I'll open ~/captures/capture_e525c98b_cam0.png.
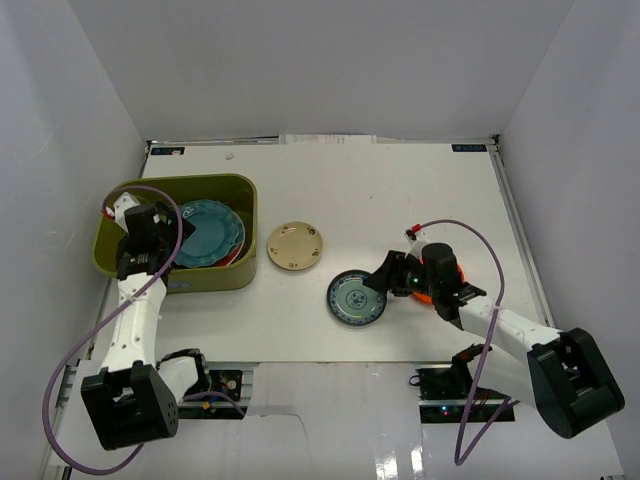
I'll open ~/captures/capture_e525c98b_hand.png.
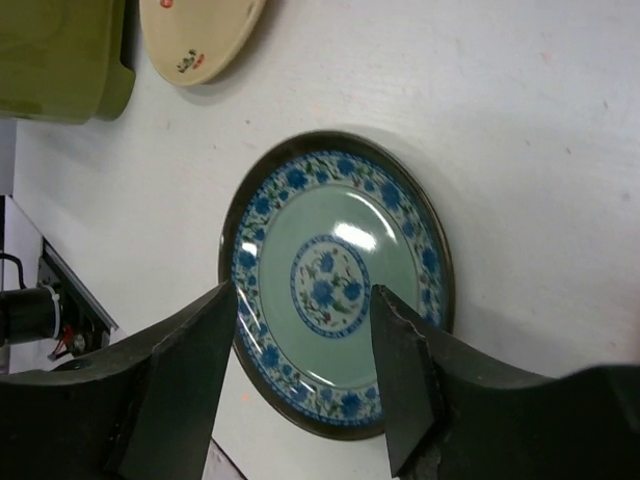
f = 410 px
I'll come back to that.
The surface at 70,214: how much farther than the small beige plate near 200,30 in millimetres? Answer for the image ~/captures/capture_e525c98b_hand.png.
Relative to the camera, the surface at 70,214 is deeper than the small beige plate near 200,30 by 194 mm.
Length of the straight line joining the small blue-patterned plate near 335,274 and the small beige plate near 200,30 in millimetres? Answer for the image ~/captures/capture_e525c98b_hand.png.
The distance from the small blue-patterned plate near 335,274 to the small beige plate near 200,30 is 202 mm.
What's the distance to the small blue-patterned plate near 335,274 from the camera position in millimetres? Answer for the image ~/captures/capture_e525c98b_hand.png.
The z-distance from the camera to the small blue-patterned plate near 335,274 is 209 mm.
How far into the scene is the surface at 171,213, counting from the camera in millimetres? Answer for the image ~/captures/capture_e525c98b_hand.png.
Looking through the camera, the surface at 171,213 is about 322 mm away.
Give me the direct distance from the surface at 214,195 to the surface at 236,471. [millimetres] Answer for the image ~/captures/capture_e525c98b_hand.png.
The straight-line distance between the surface at 214,195 and the surface at 236,471 is 192 mm.
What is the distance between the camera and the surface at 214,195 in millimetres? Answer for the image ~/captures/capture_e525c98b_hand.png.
The camera sees the surface at 214,195 at a depth of 284 mm.
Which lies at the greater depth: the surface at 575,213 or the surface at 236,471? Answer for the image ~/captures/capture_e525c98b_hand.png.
Comparing how far the surface at 575,213 and the surface at 236,471 are from the camera, the farther is the surface at 236,471.
